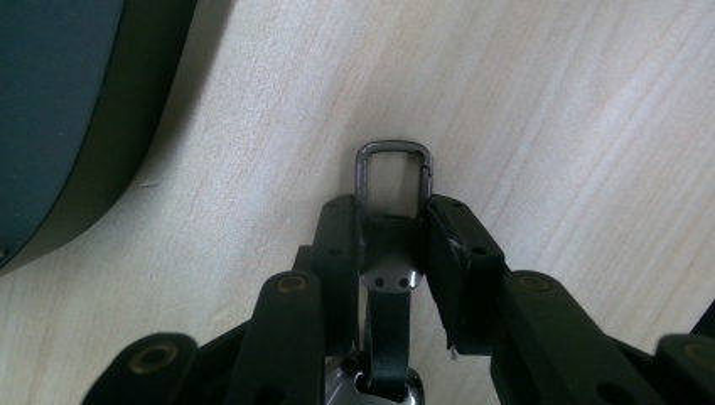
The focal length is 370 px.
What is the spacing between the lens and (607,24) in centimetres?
9.9

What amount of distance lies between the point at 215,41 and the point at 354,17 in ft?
0.12

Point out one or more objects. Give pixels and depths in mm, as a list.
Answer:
- metal clasp (392, 178): 93 mm
- table (547, 110): 103 mm
- dark strap (385, 253): 87 mm

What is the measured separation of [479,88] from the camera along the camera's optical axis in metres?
0.10

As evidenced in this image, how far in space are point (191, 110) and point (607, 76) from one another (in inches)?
4.57

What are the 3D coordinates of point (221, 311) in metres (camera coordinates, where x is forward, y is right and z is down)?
(0.113, -0.042, 0.034)

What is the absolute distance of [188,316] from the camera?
11.3cm

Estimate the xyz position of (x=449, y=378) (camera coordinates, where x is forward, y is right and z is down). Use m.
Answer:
(0.124, 0.032, 0.060)

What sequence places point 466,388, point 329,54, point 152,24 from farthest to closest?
point 466,388
point 329,54
point 152,24

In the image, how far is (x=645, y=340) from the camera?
0.12 m

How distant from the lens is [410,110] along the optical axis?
10.2 cm

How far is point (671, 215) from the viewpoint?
113 mm

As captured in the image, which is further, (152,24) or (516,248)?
(516,248)

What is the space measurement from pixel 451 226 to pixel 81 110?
0.327 feet

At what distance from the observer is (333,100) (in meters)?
0.10

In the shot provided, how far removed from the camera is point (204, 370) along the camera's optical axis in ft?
0.20

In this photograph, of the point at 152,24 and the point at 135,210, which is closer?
the point at 152,24

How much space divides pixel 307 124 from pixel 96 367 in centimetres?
10.3
